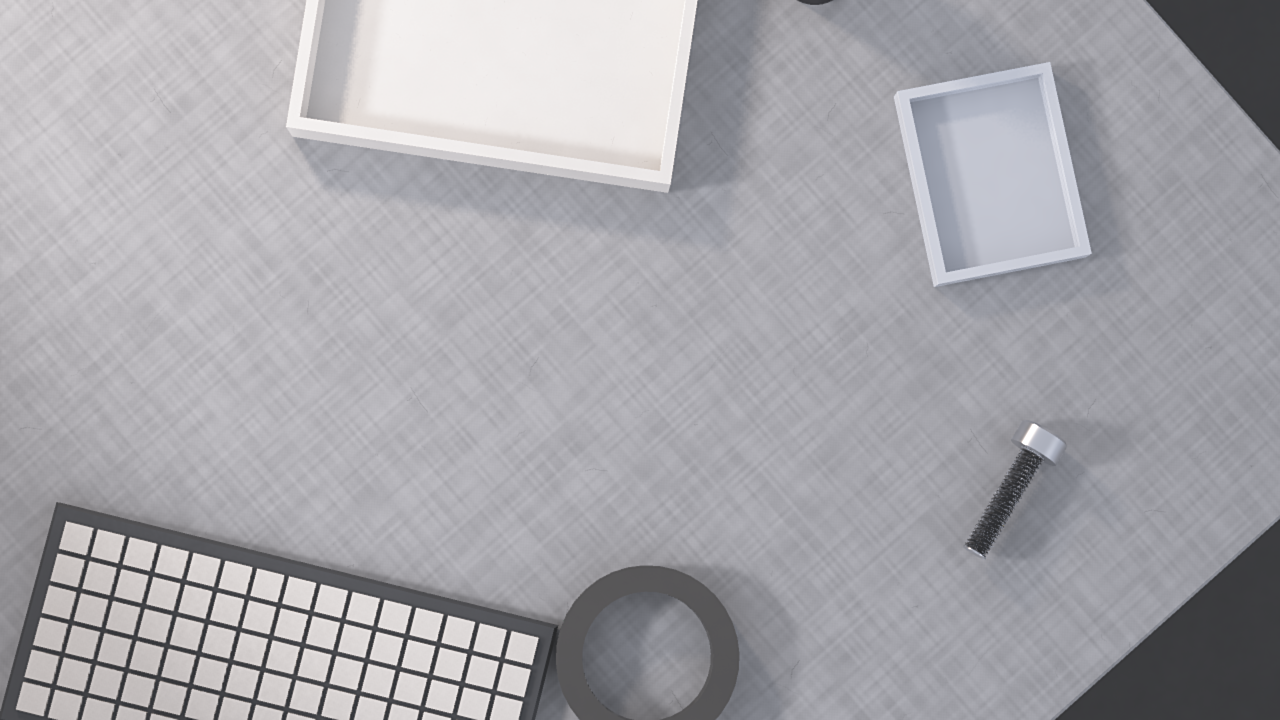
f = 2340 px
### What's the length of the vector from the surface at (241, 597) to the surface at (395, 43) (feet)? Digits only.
1.1

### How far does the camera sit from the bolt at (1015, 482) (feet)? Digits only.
4.5

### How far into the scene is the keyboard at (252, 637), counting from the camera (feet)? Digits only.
4.4

